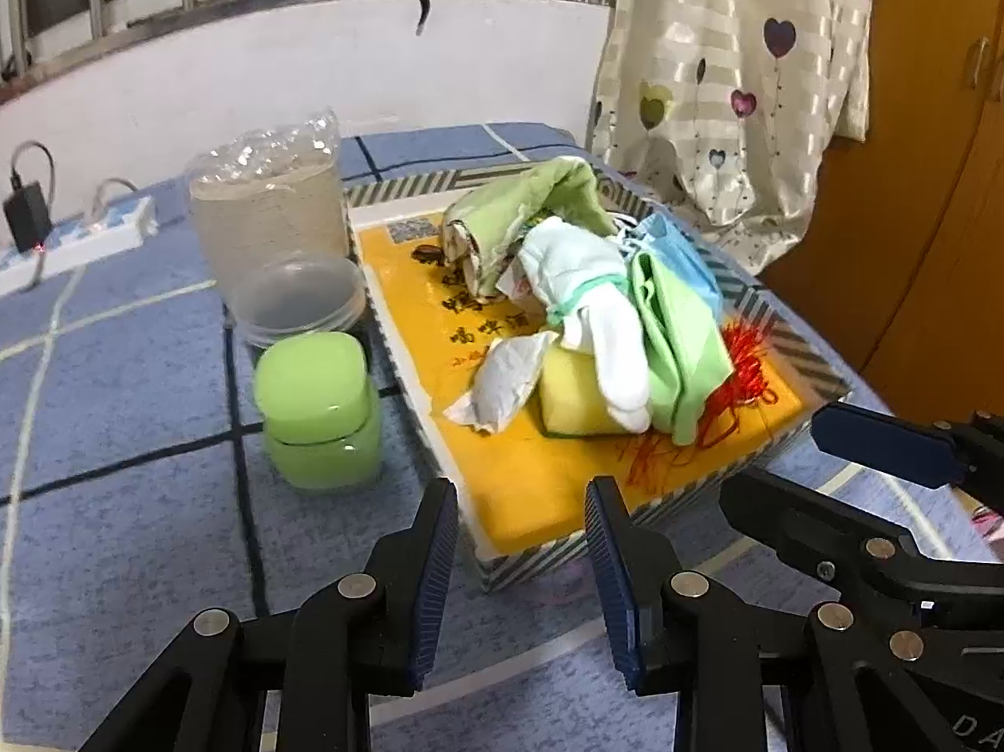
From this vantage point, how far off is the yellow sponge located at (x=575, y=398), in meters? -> 0.232 meters
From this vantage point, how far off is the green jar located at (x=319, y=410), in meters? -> 0.176 meters
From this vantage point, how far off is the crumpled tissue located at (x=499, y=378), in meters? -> 0.237 meters
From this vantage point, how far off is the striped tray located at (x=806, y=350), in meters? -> 0.265 meters
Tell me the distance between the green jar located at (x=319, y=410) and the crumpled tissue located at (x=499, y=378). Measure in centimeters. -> 9.1 centimeters
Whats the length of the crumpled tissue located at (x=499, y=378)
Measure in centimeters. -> 5.6 centimeters
